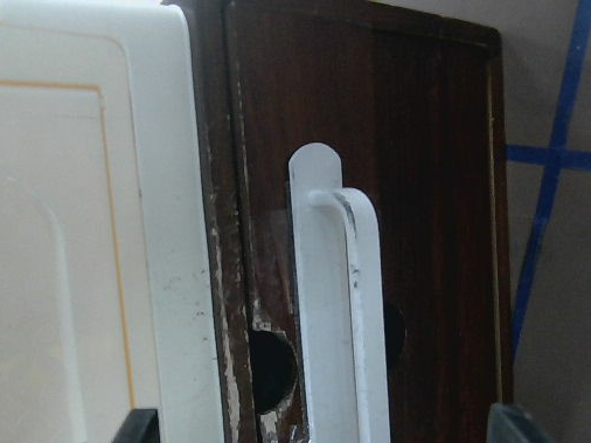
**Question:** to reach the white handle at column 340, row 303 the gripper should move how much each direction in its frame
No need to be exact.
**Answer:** Right 1 inch, then up 0 inches, then forward 4 inches.

